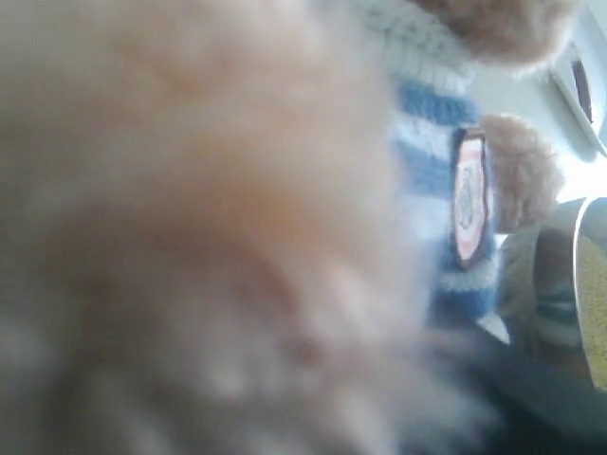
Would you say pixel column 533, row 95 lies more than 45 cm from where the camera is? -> No
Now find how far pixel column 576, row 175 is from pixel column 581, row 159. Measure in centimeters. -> Approximately 2.4 cm
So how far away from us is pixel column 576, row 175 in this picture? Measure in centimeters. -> Approximately 36.0 cm
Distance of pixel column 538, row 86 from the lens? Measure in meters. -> Approximately 0.366 m
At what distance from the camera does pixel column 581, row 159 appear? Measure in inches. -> Approximately 14.7 in
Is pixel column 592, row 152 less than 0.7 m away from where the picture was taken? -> Yes
